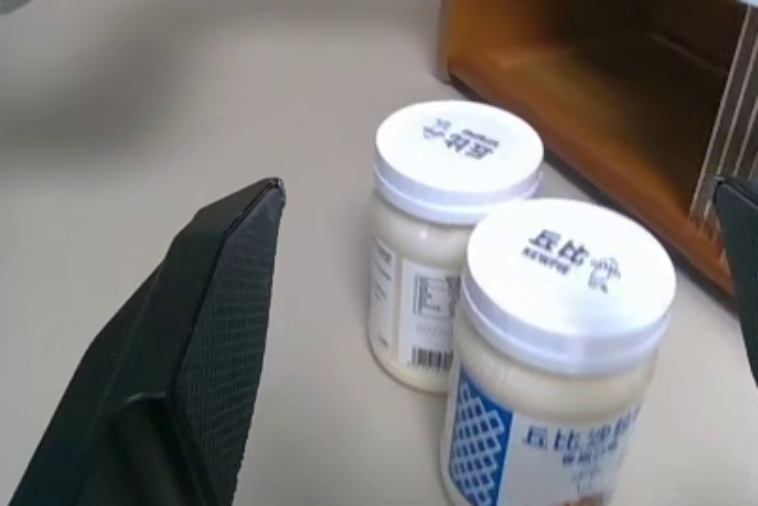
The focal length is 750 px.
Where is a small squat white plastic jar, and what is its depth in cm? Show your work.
Position in the image: (568, 284)
Edges: (456, 352), (649, 381)
Size in the image = sqrt((649 - 456)^2 + (381 - 352)^2) = 195 px
Physical size: about 5.1 cm
Depth = focal length * physical size / size in the image = 750 * 5.1 / 195 = 19.6 cm
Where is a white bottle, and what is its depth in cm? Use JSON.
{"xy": [452, 160], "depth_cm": 23.5}
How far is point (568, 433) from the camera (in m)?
0.190
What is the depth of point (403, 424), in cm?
25.5
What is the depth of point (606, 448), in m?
0.198
